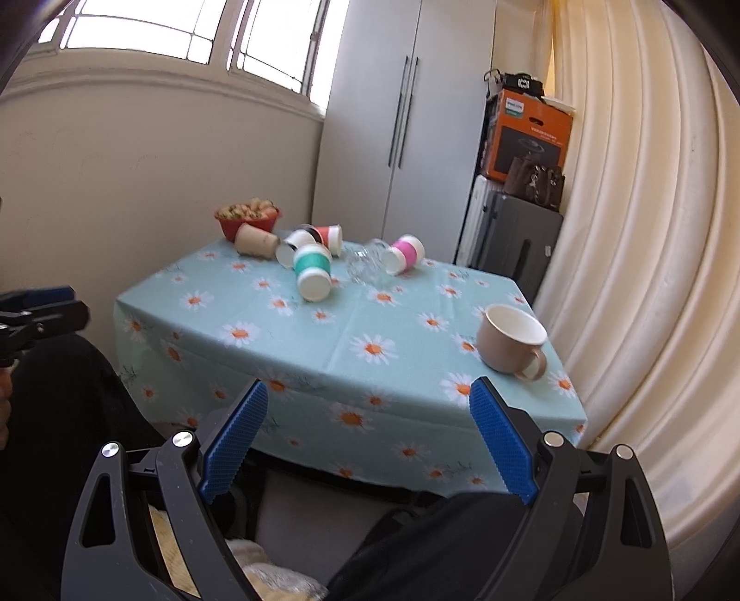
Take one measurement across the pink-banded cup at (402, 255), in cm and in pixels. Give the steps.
Real span ≈ 7.0 cm
Endpoints: (393, 243), (412, 267)
Span in the image = sqrt((412 - 393)^2 + (267 - 243)^2) = 31 px
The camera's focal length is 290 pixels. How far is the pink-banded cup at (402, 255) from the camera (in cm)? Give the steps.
Depth = focal length * real span / span in the image = 290 * 7.0 / 31 = 65.5 cm
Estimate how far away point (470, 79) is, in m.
1.249
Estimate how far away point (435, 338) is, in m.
0.426
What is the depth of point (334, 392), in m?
0.332
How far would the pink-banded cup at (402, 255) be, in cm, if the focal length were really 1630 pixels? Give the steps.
Depth = focal length * real span / span in the image = 1630 * 7.0 / 31 = 368.1 cm
